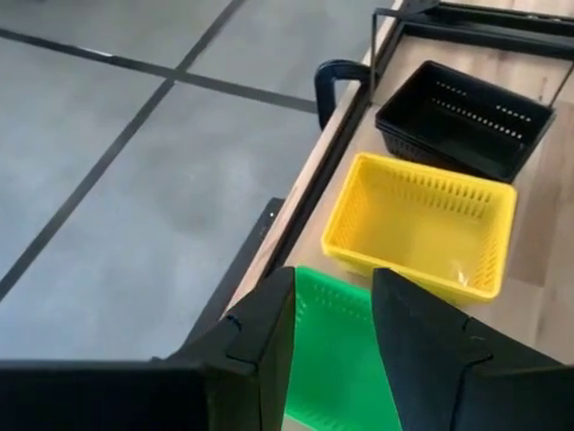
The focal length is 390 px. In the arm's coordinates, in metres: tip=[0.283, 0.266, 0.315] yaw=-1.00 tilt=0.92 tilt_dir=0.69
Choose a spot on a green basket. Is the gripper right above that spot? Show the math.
Green basket: pixel (339, 395)
Spot straight below the gripper: (368, 405)
Gap right in the image ~ -0.027 m
Gap up in the image ~ 0.009 m
Image right, in the arm's axes = (cos(yaw), sin(yaw)) = (cos(-1.00), sin(-1.00)) = (0.540, -0.841)
Image up, in the arm's axes = (-sin(yaw), cos(yaw)) = (0.841, 0.540)
Move = gap right * image right + gap up * image up = -0.027 * (0.540, -0.841) + 0.009 * (0.841, 0.540) = (-0.007, 0.028) m
Goal = tip + move = (0.283, 0.266) + (-0.007, 0.028) = (0.276, 0.294) m
Distance to move = sqrt((-0.007)**2 + 0.028**2) = 0.029 m
Lined up (within 0.02 m)? 0.029 >= 0.02, so no
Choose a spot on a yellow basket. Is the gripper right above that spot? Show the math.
Yellow basket: pixel (420, 223)
Spot straight below the gripper: (368, 405)
Gap right in the image ~ 0.071 m
Gap up in the image ~ 0.178 m
Image right, in the arm's axes = (cos(yaw), sin(yaw)) = (cos(-1.00), sin(-1.00)) = (0.540, -0.841)
Image up, in the arm's axes = (-sin(yaw), cos(yaw)) = (0.841, 0.540)
Move = gap right * image right + gap up * image up = 0.071 * (0.540, -0.841) + 0.178 * (0.841, 0.540) = (0.188, 0.036) m
Goal = tip + move = (0.283, 0.266) + (0.188, 0.036) = (0.471, 0.302) m
Distance to move = sqrt(0.188**2 + 0.036**2) = 0.191 m
Lined up (within 0.02 m)? 0.191 >= 0.02, so no
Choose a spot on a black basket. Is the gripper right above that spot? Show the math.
Black basket: pixel (458, 125)
Spot straight below the gripper: (368, 405)
Gap right in the image ~ 0.138 m
Gap up in the image ~ 0.309 m
Image right, in the arm's axes = (cos(yaw), sin(yaw)) = (cos(-1.00), sin(-1.00)) = (0.540, -0.841)
Image up, in the arm's axes = (-sin(yaw), cos(yaw)) = (0.841, 0.540)
Move = gap right * image right + gap up * image up = 0.138 * (0.540, -0.841) + 0.309 * (0.841, 0.540) = (0.334, 0.051) m
Goal = tip + move = (0.283, 0.266) + (0.334, 0.051) = (0.617, 0.317) m
Distance to move = sqrt(0.334**2 + 0.051**2) = 0.338 m
Lined up (within 0.02 m)? 0.338 >= 0.02, so no
